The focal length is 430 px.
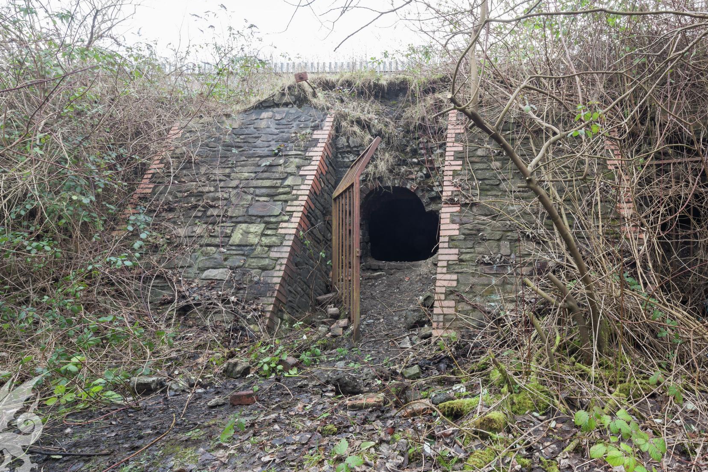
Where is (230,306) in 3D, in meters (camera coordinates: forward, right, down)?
(5.25, -1.53, 0.87)

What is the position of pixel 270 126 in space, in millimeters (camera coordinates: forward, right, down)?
(7302, -1432, -1864)

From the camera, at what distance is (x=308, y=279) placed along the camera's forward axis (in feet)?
20.7

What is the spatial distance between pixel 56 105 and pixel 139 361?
12.9 ft

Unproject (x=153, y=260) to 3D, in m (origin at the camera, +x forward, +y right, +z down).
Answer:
(5.65, -2.68, 0.33)

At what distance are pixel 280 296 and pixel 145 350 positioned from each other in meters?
1.68

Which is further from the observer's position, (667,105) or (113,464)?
(667,105)

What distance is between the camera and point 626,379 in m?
3.22

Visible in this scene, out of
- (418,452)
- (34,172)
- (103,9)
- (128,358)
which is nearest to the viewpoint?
(418,452)

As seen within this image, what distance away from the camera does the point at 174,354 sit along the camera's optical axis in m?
4.50

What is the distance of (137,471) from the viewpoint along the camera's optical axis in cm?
258

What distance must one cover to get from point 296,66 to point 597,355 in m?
10.3

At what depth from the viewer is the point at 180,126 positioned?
23.7ft

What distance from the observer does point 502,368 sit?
10.3ft

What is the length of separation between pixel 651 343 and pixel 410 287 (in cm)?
364

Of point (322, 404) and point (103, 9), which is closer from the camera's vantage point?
point (322, 404)

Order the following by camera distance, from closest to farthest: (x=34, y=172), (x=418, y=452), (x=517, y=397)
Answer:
(x=418, y=452), (x=517, y=397), (x=34, y=172)

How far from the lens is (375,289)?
23.4ft

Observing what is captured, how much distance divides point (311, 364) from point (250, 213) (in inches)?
100

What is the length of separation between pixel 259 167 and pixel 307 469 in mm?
4951

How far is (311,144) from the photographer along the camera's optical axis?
22.8ft

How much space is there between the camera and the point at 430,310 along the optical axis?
5550 millimetres

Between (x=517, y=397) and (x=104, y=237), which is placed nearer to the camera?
(x=517, y=397)
